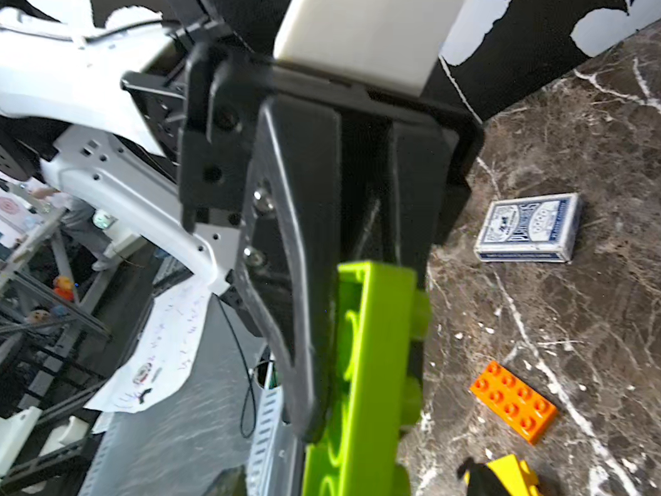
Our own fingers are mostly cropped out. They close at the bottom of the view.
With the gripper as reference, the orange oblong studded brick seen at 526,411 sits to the right.
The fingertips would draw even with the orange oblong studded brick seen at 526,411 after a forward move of 17.8 centimeters.
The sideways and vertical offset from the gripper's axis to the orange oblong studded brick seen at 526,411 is 13.6 centimeters right and 16.3 centimeters down.
